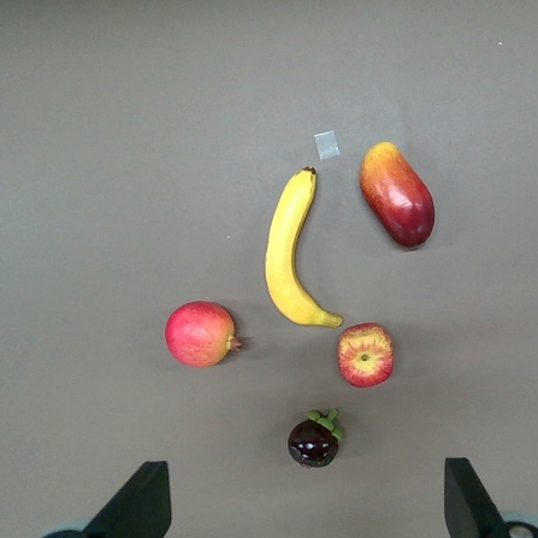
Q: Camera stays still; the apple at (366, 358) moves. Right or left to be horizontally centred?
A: left
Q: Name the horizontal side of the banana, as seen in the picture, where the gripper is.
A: right
